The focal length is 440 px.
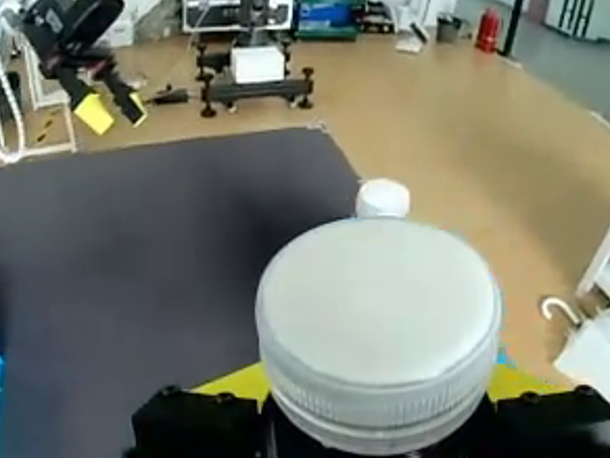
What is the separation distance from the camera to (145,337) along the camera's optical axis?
0.458 m

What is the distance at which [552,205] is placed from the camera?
1.984 m

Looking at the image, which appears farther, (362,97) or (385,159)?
(362,97)

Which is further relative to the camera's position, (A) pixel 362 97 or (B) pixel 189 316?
(A) pixel 362 97

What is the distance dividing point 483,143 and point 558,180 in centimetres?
51.3

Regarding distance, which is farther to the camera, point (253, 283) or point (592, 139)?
point (592, 139)

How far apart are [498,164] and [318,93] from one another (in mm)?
1260

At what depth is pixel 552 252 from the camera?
172.1 cm

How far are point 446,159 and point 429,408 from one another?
2.353m

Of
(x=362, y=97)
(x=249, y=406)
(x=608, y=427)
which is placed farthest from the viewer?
(x=362, y=97)

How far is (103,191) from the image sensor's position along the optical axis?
649 millimetres

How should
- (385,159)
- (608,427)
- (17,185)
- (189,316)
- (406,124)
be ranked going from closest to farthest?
(608,427)
(189,316)
(17,185)
(385,159)
(406,124)

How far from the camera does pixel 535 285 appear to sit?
61.86 inches

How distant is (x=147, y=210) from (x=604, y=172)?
2.655m

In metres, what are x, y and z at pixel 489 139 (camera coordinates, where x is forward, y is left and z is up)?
(2.481, -1.112, 0.548)

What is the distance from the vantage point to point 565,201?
201.1 cm

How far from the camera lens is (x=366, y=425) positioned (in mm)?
68

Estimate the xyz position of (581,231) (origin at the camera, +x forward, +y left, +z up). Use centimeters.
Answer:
(182.4, -131.4, -2.6)

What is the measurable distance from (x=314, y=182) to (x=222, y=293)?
10.23 inches

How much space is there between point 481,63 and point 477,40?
1.836 ft

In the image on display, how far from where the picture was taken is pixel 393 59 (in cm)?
345.0

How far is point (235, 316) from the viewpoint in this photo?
488mm

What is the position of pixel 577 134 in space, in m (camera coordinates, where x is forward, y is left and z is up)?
(2.631, -1.894, 0.658)
